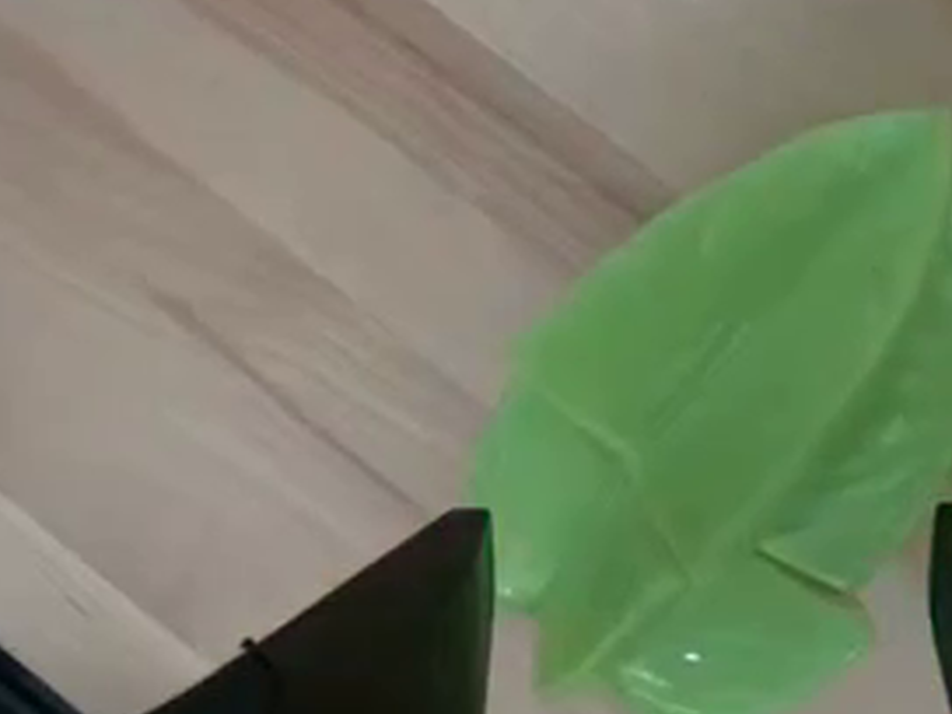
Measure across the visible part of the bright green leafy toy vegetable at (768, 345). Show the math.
Actual span ~ 6.7 cm
Endpoints: (599, 684), (882, 117)
Apparent span = sqrt((882 - 599)**2 + (684 - 117)**2) = 634 px
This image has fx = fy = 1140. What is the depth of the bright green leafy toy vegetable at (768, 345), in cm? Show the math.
Distance = focal length * actual span / apparent span = 1140 * 6.7 / 634 = 12.0 cm
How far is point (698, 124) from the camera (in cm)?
14.2
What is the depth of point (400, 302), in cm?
17.1
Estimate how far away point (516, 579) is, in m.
0.134
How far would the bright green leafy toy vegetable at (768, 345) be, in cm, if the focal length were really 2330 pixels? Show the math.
Distance = focal length * actual span / apparent span = 2330 * 6.7 / 634 = 24.6 cm
